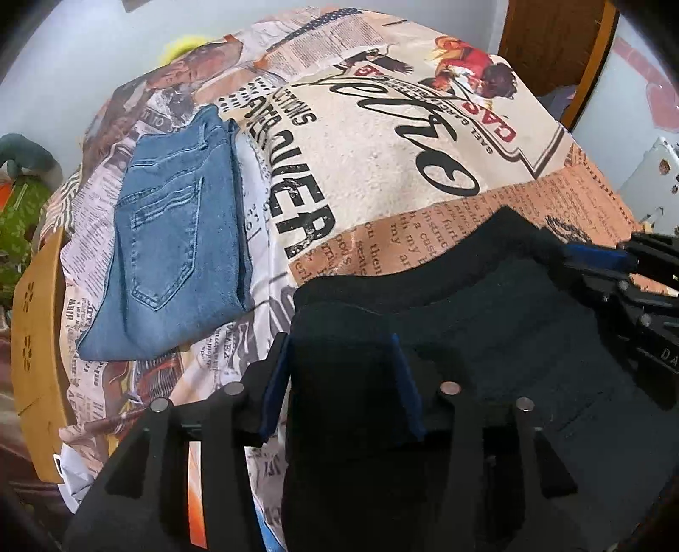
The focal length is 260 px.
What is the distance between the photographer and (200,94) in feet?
1.02

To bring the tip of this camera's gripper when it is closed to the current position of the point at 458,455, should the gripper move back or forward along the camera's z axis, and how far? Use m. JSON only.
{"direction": "back", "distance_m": 0.083}

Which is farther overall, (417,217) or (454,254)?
(417,217)

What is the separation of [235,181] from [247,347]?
0.15m

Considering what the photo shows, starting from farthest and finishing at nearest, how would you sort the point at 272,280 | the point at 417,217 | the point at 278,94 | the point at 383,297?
the point at 278,94 → the point at 417,217 → the point at 272,280 → the point at 383,297

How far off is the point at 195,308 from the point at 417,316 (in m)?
0.16

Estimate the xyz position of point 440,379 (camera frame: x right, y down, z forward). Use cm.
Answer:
(3.4, 3.7, 8.0)

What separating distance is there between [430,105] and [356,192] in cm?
14.6

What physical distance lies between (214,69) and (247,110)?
15.4cm

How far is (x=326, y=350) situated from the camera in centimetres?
11.8

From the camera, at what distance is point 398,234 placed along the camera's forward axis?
18.3 cm

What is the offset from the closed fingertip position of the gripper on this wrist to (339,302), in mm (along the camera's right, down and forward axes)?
(-1, -20, 5)

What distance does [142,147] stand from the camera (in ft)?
0.86

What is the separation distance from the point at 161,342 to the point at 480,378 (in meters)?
0.24

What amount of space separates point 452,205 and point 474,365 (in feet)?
0.44

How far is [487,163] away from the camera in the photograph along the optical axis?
8.29 inches

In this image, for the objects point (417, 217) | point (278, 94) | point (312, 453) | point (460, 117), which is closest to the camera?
point (312, 453)

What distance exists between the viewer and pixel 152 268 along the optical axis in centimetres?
21.4

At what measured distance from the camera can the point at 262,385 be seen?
8.2 cm

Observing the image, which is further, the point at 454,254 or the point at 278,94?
the point at 278,94

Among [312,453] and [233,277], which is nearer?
[312,453]

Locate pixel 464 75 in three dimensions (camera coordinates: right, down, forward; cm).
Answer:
(18.0, -29.0, 26.8)

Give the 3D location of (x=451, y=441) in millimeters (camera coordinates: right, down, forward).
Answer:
(29, 43, 53)

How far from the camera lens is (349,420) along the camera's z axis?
10.3 cm

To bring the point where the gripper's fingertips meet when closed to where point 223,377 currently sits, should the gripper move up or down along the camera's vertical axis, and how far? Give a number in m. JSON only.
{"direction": "down", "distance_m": 0.039}

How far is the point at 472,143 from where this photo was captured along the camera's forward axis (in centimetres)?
21.1

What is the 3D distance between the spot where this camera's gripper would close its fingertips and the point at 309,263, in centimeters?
5.7
